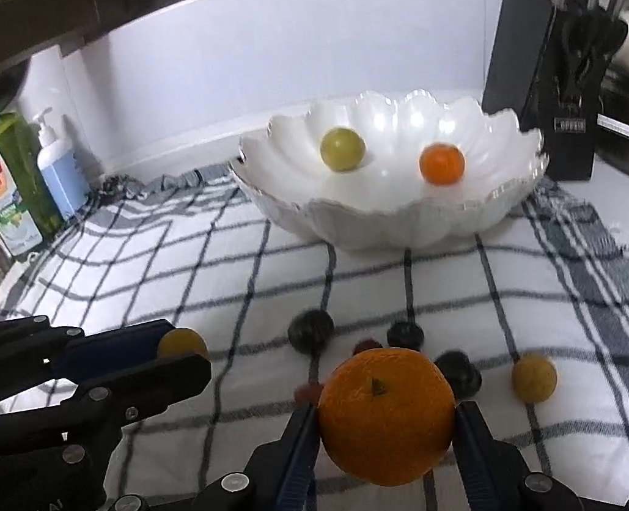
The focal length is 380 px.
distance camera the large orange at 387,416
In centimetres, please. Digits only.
9.8
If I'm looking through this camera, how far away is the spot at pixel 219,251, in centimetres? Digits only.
34.5
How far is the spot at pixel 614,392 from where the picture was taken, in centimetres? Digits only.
15.7
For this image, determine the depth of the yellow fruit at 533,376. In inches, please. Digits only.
6.5
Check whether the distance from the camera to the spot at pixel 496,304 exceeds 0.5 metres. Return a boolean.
false
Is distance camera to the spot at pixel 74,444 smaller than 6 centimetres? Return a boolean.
false
